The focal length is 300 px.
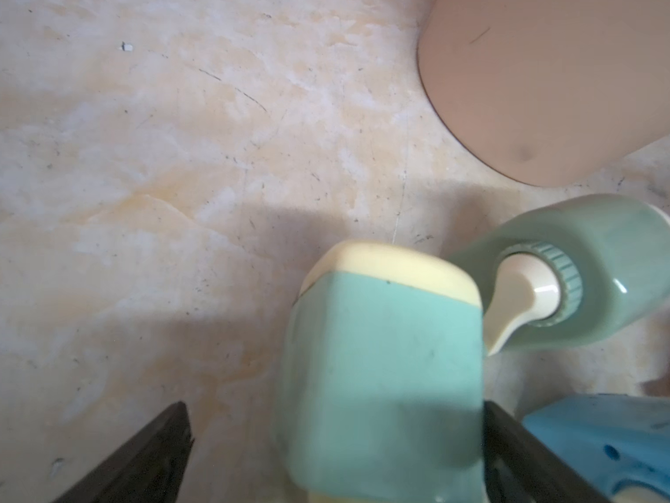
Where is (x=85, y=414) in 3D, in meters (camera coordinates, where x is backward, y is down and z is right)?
(-0.117, 0.061, -0.099)

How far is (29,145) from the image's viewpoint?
142mm

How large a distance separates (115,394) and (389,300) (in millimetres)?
121

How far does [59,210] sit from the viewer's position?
13.7 centimetres

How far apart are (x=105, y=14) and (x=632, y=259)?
298mm

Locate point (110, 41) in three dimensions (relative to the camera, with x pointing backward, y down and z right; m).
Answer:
(-0.174, -0.117, -0.134)

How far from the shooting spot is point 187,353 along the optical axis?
0.134m

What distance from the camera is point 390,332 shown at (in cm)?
8.1

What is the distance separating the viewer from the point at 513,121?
0.202 meters

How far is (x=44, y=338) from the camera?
120 mm

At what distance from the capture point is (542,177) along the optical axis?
23.2cm

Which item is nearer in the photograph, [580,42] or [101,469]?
[101,469]

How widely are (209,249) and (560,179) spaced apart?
262 millimetres

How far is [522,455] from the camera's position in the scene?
71mm

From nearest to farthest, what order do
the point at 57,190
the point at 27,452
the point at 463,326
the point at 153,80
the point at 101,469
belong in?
1. the point at 101,469
2. the point at 463,326
3. the point at 27,452
4. the point at 57,190
5. the point at 153,80

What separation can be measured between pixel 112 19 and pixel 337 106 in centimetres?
14.7

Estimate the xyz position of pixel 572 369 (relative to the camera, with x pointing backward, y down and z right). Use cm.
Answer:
(-19.8, 7.3, 15.6)

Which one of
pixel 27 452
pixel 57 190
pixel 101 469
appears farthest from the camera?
pixel 57 190

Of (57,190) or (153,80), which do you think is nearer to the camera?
(57,190)

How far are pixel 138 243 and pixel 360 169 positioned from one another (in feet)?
0.443

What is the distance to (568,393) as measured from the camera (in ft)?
0.629

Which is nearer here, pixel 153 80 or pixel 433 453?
pixel 433 453

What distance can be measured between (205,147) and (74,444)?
0.141m
